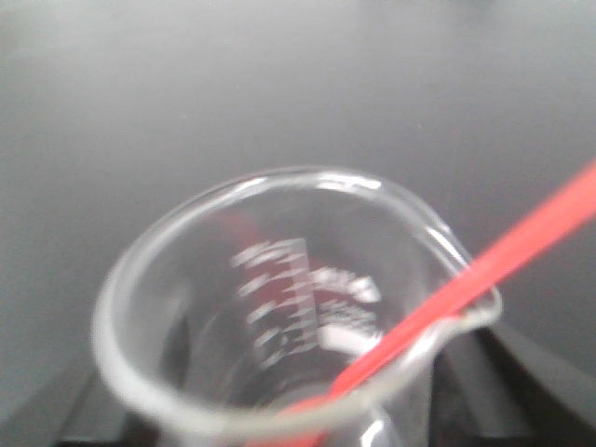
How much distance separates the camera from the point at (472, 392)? 7.8 centimetres
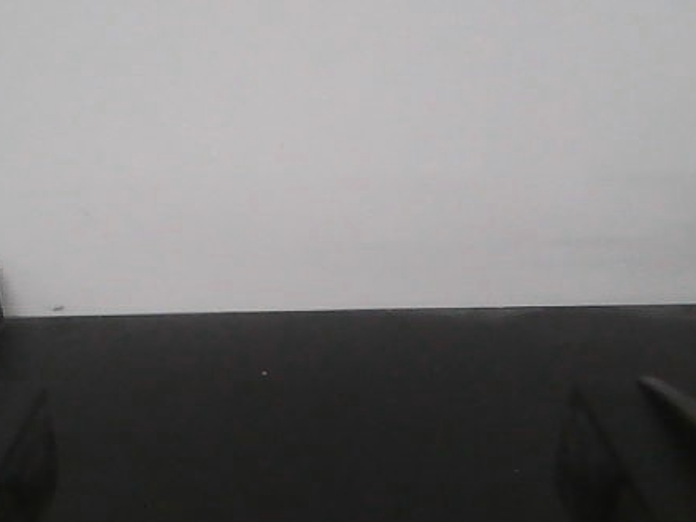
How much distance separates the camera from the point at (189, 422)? 64.2 centimetres
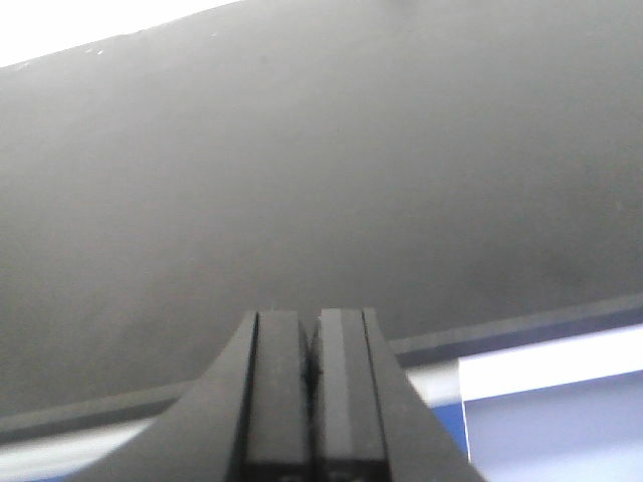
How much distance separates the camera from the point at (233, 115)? 50.1 centimetres
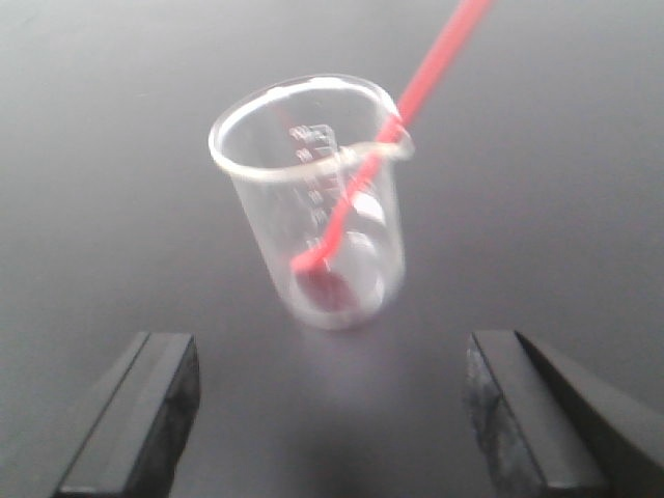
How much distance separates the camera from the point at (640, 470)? 6.5 centimetres
